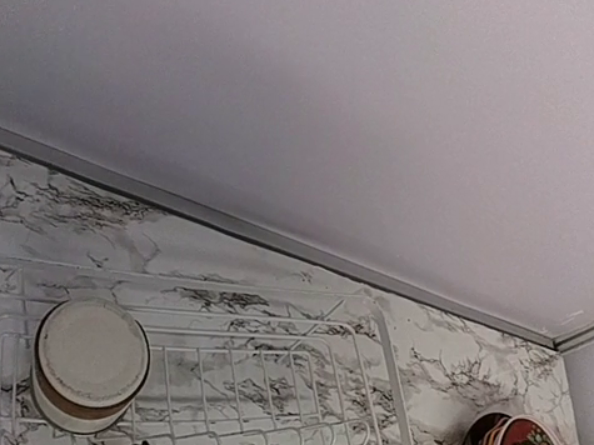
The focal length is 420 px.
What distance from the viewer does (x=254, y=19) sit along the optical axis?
30.0 cm

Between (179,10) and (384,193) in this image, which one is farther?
(384,193)

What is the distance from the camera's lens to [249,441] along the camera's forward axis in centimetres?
33.3

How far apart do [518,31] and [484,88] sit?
62mm

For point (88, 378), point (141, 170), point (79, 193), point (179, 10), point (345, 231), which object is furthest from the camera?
point (345, 231)

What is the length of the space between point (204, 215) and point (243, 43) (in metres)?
0.192

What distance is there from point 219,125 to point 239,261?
14.1cm

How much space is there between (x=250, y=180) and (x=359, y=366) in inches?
9.16

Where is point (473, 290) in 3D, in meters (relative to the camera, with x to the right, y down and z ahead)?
(0.268, 0.102, 0.599)

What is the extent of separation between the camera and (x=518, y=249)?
0.515 meters

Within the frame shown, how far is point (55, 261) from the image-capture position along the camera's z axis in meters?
0.327

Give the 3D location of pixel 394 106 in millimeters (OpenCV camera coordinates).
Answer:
(85, -104, 360)

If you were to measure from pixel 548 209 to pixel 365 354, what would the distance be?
0.283 m

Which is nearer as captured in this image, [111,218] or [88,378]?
[88,378]

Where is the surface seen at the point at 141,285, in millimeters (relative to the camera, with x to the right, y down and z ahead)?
(-141, 55, 363)

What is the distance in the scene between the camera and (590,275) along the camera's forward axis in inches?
22.04

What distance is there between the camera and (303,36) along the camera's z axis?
31.1 cm

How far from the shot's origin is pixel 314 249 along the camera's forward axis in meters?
0.504

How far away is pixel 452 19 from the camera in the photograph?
289 mm

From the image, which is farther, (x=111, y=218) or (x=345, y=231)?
(x=345, y=231)

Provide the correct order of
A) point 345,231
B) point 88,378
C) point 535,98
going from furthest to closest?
point 345,231 > point 535,98 > point 88,378

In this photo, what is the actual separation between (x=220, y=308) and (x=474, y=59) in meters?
0.320

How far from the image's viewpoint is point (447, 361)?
520 millimetres
